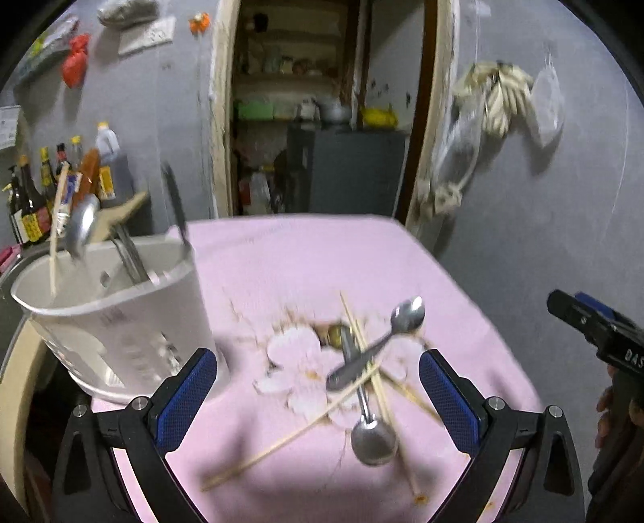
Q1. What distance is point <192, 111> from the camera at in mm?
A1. Roughly 492mm

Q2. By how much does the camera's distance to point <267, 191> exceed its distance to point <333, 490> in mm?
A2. Roughly 1437mm

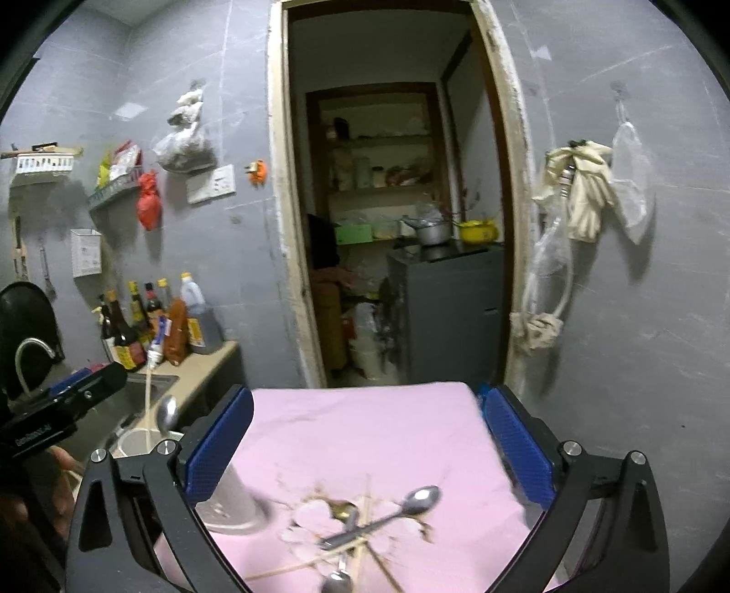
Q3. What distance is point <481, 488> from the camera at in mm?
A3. Roughly 305mm

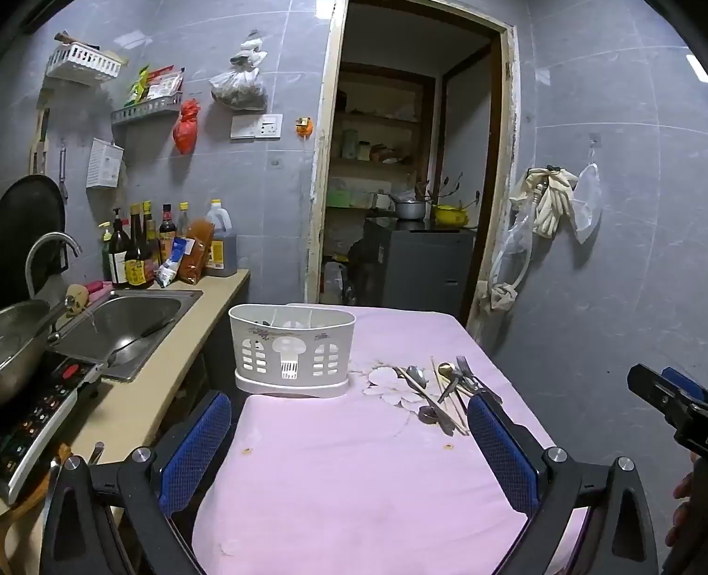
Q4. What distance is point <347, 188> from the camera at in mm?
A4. Roughly 2177mm

